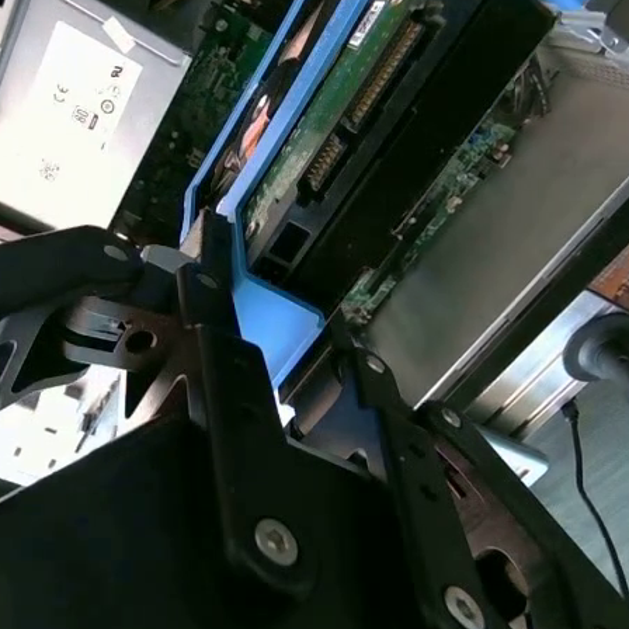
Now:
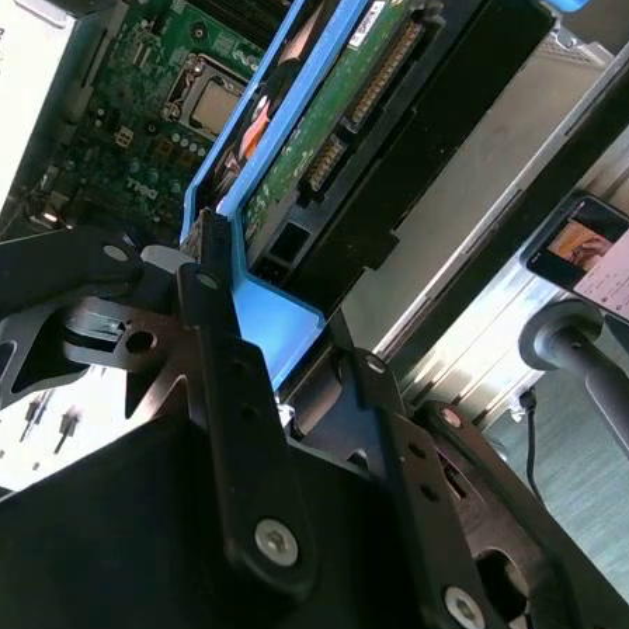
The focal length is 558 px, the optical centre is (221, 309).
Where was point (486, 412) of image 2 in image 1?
[528, 421]
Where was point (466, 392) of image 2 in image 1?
[509, 403]
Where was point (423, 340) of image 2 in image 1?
[499, 360]
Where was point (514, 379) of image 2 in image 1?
[557, 390]
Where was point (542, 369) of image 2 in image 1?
[585, 380]
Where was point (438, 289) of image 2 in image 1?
[516, 312]
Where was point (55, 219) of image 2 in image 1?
[129, 239]
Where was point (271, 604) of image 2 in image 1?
on the gripper
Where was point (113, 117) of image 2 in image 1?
[185, 139]
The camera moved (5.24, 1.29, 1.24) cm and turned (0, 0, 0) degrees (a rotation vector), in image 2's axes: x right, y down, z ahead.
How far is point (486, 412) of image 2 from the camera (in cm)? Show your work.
Same point in image 1: (528, 421)
Lens distortion: small
Without the rotation = (528, 421) rotated by (0, 0, 0) degrees = (528, 421)
Shift in x = 528 - 486 = 42 px
Pixels from centre = 528 - 221 = 307 px
Depth = (focal length · move right - pixels from centre · move ahead) / shift = (558 · 5.24 - 307 · 1.24) / 42 = (2923.92 - 380.68) / 42 = 2543.24 / 42 = 60.6 cm
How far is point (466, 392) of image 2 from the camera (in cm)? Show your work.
Same point in image 1: (509, 403)
Lens distortion: small
Without the rotation = (509, 403) rotated by (0, 0, 0) degrees = (509, 403)
Shift in x = 509 - 466 = 43 px
Pixels from centre = 509 - 221 = 288 px
Depth = (focal length · move right - pixels from centre · move ahead) / shift = (558 · 5.24 - 288 · 1.24) / 43 = (2923.92 - 357.12) / 43 = 2566.8 / 43 = 59.7 cm
